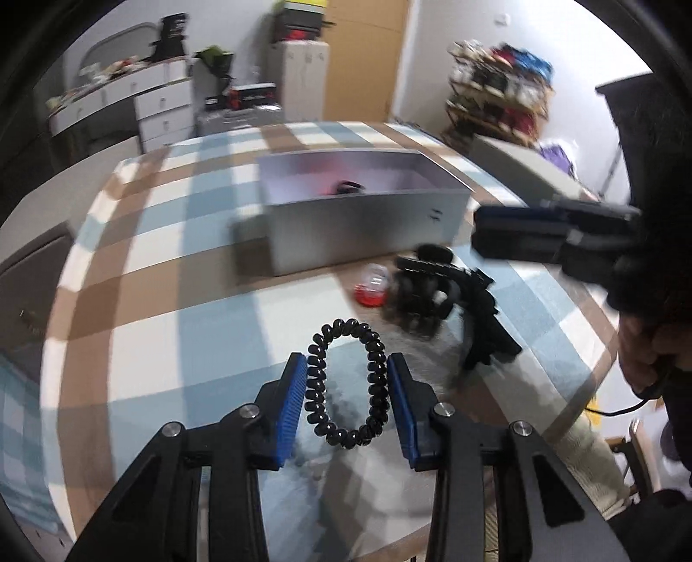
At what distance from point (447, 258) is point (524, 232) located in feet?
0.283

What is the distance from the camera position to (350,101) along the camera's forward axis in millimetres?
1877

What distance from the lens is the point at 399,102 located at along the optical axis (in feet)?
6.551

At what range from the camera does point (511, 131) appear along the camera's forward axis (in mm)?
1058

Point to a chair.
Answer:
[584, 445]

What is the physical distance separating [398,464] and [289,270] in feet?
0.511

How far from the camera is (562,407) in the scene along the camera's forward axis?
148mm

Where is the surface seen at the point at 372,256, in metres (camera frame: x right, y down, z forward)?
(0.022, -0.034, 0.226)

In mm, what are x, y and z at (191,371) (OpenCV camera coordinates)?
(-99, 48, 144)

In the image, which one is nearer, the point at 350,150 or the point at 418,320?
the point at 418,320

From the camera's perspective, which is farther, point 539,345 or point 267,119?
point 267,119

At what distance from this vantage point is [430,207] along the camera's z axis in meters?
0.206

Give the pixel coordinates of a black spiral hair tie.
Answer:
(346, 383)

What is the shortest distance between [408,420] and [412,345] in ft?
0.333

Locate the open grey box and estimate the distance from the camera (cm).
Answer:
(368,234), 20.4 cm

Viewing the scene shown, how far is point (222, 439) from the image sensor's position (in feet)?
0.205

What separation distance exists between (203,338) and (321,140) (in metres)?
0.421

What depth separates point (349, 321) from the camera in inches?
5.11

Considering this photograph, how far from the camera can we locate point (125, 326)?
15.4 cm

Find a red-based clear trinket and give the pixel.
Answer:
(373,288)

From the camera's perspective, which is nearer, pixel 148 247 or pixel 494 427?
pixel 494 427
